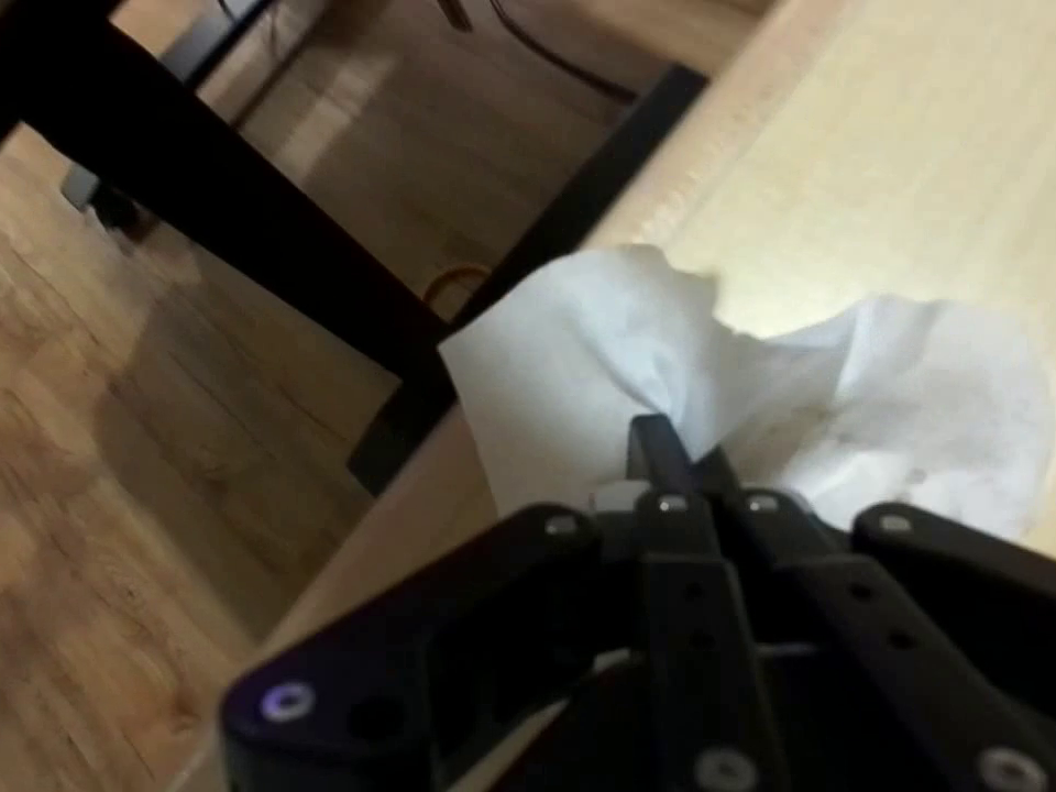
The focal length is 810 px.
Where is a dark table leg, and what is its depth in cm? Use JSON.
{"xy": [162, 146], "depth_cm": 52.0}
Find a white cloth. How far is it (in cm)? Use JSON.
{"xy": [871, 408], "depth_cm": 16.2}
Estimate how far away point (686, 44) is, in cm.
112.6
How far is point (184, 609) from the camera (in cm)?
111.8
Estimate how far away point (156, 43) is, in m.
1.476
